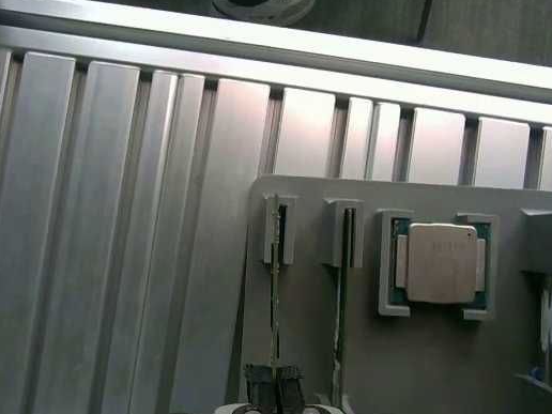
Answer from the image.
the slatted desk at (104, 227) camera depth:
24.6 cm
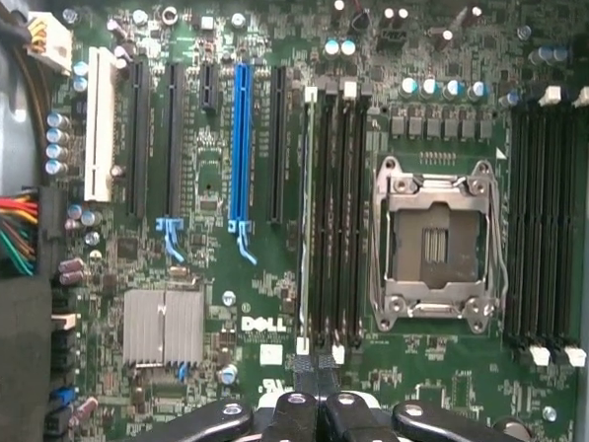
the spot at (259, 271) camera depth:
23.1 cm
